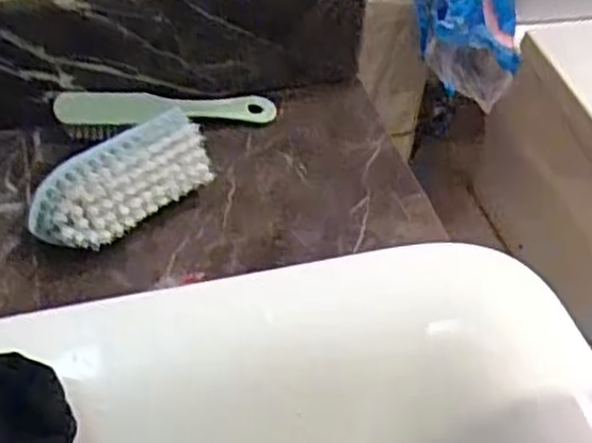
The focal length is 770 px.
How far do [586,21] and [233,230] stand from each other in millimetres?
900

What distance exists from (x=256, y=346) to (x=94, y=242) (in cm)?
17.7

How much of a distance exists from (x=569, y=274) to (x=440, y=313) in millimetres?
1143

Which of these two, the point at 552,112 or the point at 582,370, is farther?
the point at 552,112

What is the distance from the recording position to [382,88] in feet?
2.291

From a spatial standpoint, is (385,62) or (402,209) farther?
(385,62)

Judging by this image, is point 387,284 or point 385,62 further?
point 385,62

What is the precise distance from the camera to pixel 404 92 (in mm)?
704

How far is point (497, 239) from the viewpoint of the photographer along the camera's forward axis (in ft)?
4.627

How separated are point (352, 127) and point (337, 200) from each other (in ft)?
0.275

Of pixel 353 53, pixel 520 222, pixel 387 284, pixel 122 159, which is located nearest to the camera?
pixel 387 284

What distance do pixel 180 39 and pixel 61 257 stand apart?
0.622 feet

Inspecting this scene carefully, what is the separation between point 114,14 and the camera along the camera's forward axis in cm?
54.9

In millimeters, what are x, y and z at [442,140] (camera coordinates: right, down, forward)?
(237, -132, 1238)

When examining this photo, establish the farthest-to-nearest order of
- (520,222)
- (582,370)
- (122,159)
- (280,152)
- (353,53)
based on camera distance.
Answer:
(520,222) > (353,53) > (280,152) > (122,159) > (582,370)

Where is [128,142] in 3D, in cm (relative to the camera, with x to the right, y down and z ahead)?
(-11.0, -5.2, 50.9)

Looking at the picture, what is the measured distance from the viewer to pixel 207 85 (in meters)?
0.614

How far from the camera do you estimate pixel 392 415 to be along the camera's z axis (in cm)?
35.8

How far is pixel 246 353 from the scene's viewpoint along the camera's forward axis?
364 mm

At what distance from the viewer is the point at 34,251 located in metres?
0.510

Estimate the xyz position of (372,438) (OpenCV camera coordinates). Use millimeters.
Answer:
(36, 101, 355)

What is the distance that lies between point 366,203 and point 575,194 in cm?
92.1

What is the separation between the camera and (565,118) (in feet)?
4.026
